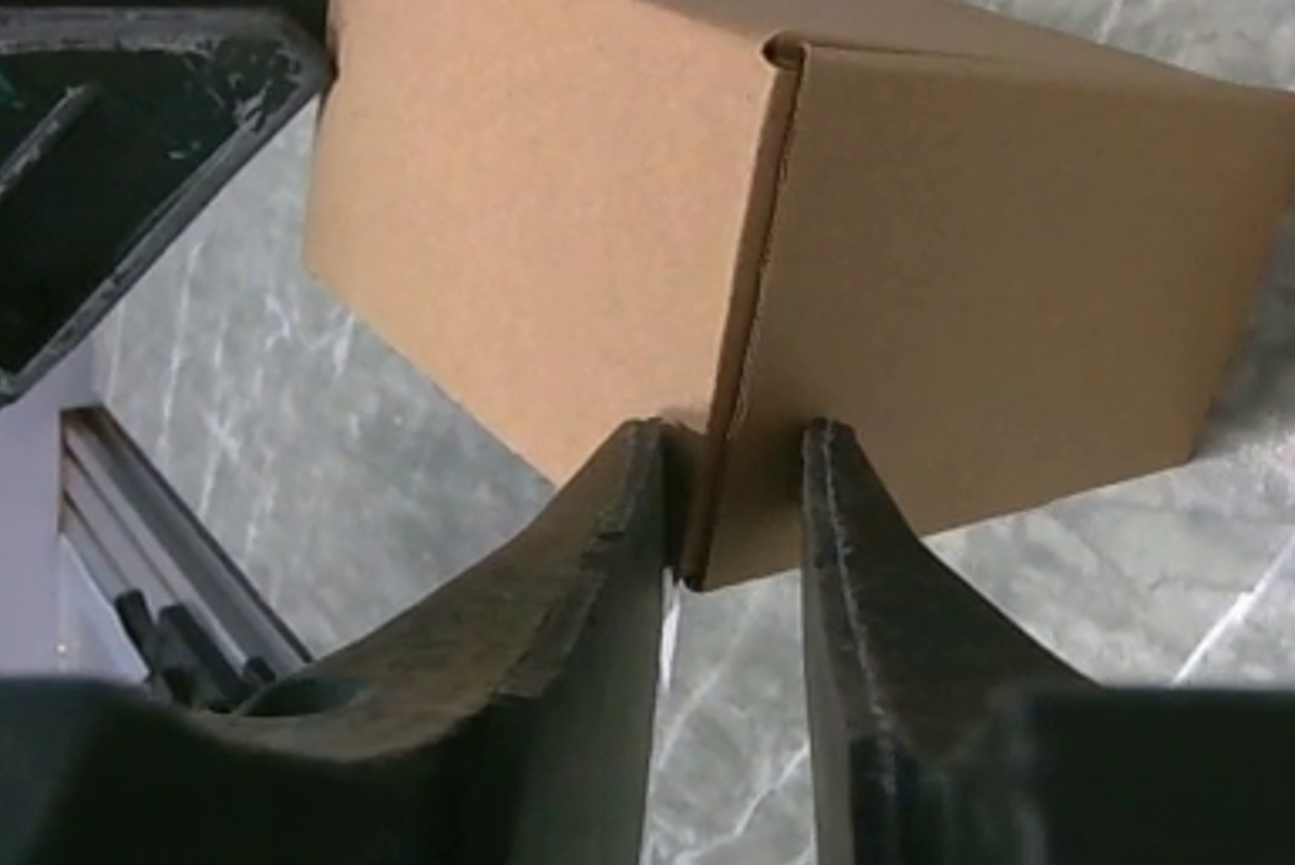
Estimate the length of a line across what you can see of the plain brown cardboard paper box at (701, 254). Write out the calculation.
True span ≈ 14.4 cm
Endpoints: (318, 145), (1208, 400)
Span in the image = √((1208 - 318)² + (400 - 145)²) = 926 px
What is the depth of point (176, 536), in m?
0.612
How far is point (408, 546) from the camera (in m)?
0.426
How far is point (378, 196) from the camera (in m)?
0.197
